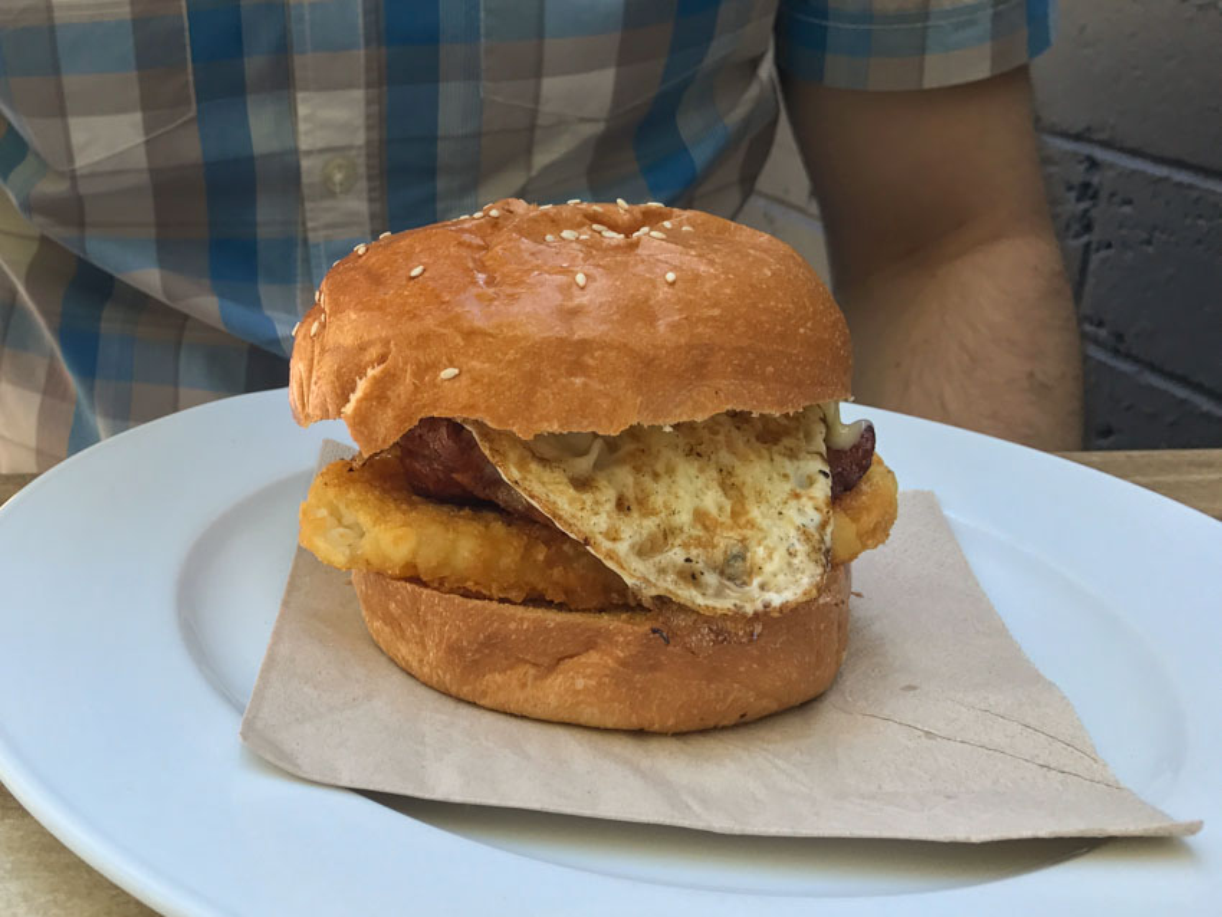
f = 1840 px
distance from the toasted bun crust at pixel (x=567, y=325) to the parchment paper at pixel (x=766, y=775): 9.1 centimeters
physical length of the bottom bun half at pixel (x=611, y=656): 9.0 centimeters
the toasted bun crust at pixel (x=567, y=325) longest dimension: 10.4 centimeters
distance camera to the parchment paper at pixel (x=766, y=775): 34.1 centimeters
the toasted bun crust at pixel (x=567, y=325) camera depth: 34.3 centimeters
